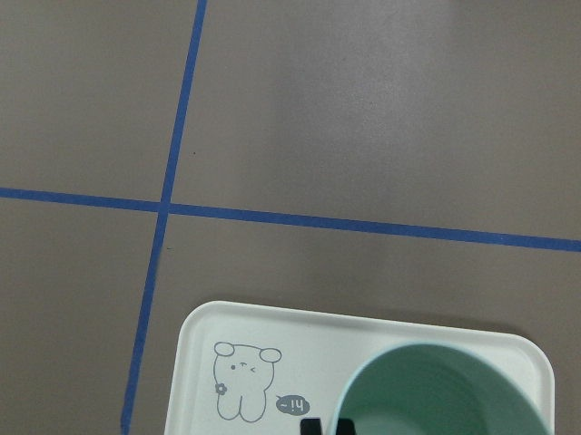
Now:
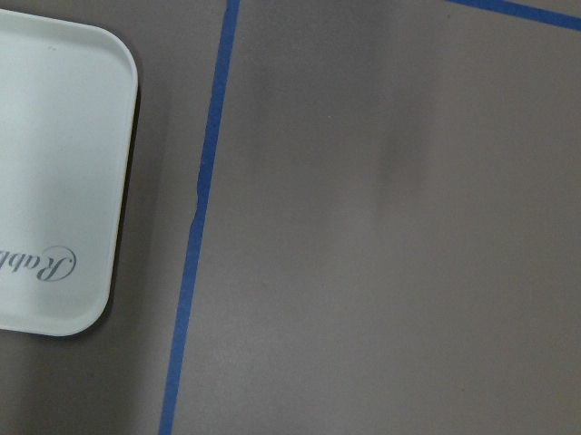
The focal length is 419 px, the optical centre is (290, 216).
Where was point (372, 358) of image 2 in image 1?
out of view
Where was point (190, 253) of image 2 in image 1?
out of view
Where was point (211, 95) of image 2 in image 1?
out of view
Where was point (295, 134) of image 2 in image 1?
out of view
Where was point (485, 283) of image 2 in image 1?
out of view
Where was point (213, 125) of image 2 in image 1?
out of view
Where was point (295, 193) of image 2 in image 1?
out of view
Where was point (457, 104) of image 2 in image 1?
out of view
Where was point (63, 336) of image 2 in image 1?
out of view
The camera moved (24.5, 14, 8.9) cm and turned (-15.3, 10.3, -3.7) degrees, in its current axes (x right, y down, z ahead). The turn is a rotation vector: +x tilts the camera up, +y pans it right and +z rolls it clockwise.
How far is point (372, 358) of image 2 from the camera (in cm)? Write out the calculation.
Match in image 1: out of view, so can't triangulate
Depth by eye ≈ 33.9 cm
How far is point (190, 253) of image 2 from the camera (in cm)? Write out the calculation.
Match in image 1: out of view, so can't triangulate
Depth by eye ≈ 32.1 cm
